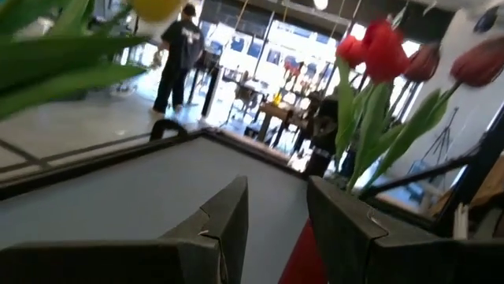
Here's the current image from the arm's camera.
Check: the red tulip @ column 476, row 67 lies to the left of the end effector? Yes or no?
No
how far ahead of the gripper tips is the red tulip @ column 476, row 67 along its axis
12.0 centimeters
